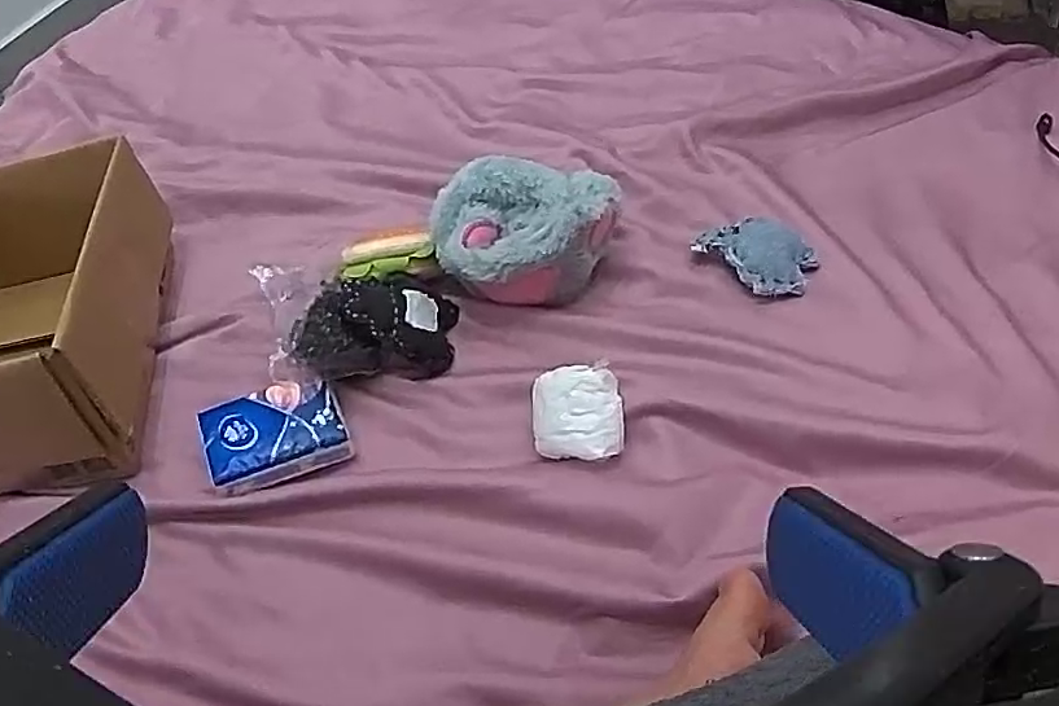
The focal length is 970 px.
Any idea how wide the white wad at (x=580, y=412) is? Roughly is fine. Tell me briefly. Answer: roughly 2 in
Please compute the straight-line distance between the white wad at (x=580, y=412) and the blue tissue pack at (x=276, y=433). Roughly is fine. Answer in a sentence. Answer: I get 6 in.
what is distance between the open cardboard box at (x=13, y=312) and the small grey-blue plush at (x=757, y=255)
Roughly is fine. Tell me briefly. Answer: Estimated: 18 in.
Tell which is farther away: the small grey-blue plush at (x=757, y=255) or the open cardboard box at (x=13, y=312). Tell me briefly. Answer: The open cardboard box, by depth.
